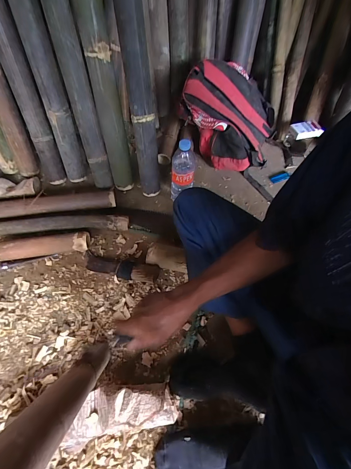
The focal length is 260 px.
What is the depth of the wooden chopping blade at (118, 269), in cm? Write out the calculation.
Endpoints: (86, 261), (158, 276)
Real size ≈ 20.9 cm
Size in pixels = √((158 - 86)² + (276 - 261)²) = 74 px
Distance = focal length × real size / size in pixels = 260 × 20.9 / 74 = 73.4 cm
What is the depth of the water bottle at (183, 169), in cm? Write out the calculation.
Endpoints: (181, 139), (179, 193)
Real size ≈ 16.8 cm
Size in pixels = √((181 - 179)² + (193 - 139)²) = 54 px
Distance = focal length × real size / size in pixels = 260 × 16.8 / 54 = 80.9 cm
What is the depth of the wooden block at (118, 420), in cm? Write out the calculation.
Endpoints: (60, 445), (178, 410)
Real size ≈ 25.9 cm
Size in pixels = √((178 - 60)² + (445 - 410)²) = 123 px
Distance = focal length × real size / size in pixels = 260 × 25.9 / 123 = 54.7 cm
